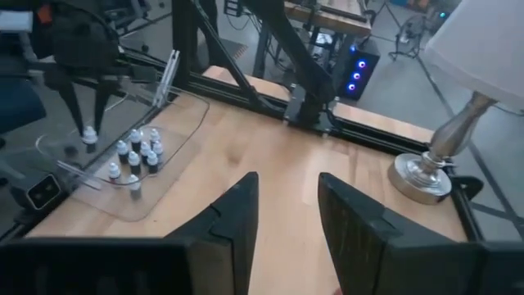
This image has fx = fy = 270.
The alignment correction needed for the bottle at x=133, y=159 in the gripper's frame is 23.8 cm left and 13.2 cm down.
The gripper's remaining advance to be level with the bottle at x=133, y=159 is 33.7 cm.
